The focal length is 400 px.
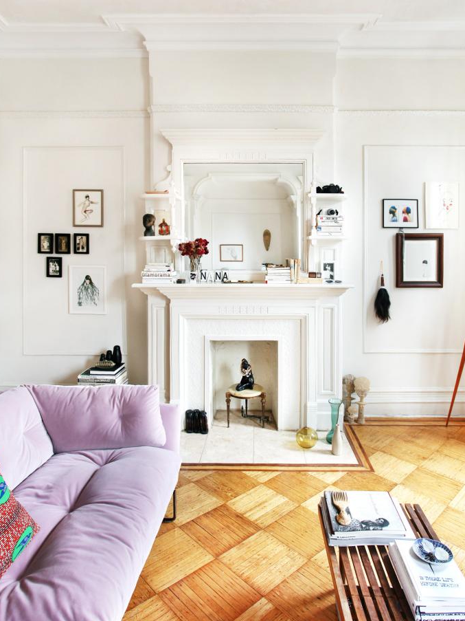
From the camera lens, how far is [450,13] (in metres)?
3.02

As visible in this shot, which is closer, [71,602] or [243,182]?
[71,602]

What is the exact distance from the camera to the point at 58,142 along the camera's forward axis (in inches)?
136

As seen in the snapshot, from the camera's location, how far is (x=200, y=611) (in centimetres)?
155

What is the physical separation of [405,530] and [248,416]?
7.42 ft

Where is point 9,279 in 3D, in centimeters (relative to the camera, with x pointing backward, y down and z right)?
(-352, -27, -195)

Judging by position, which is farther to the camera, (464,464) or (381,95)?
(381,95)

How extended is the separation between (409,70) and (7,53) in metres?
3.42

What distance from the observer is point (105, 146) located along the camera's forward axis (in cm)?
345

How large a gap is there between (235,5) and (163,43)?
667mm

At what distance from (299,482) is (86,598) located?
1638 millimetres

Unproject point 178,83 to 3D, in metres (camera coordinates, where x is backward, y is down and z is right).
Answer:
(-3.31, -1.88, -0.44)

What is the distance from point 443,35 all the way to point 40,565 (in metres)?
4.33

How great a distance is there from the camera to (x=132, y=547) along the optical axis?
1323 millimetres

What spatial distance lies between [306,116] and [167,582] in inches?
131

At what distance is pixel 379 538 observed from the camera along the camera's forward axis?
1.31 metres

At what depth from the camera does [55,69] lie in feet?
11.3

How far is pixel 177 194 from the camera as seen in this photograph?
10.9ft

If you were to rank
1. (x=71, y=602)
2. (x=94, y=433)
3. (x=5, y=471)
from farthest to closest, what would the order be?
1. (x=94, y=433)
2. (x=5, y=471)
3. (x=71, y=602)

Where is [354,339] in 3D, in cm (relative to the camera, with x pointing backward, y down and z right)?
(-353, 26, 110)

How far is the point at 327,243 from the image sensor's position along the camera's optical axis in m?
3.38

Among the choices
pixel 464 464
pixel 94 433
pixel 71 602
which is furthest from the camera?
pixel 464 464

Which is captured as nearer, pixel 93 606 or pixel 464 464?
pixel 93 606
